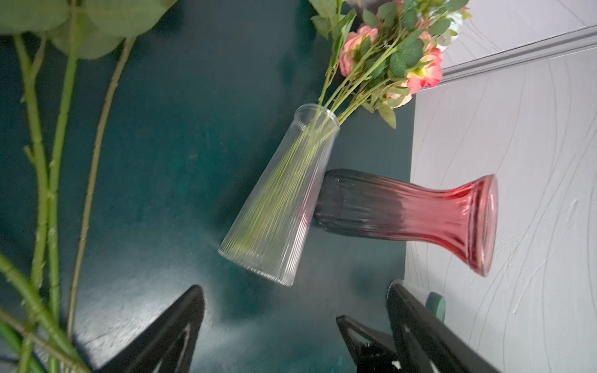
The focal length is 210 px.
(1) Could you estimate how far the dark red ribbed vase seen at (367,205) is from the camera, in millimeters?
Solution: 280
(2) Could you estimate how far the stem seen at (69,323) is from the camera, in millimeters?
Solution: 164
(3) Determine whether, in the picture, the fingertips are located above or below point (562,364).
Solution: Above.
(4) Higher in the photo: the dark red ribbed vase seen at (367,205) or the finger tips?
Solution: The dark red ribbed vase seen at (367,205).
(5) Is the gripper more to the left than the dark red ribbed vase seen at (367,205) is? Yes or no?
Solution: Yes.
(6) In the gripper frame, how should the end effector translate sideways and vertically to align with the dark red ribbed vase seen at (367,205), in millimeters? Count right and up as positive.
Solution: [98, -66]
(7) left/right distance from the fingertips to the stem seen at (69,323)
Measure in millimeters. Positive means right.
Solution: -178
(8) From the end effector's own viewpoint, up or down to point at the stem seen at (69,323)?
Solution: down
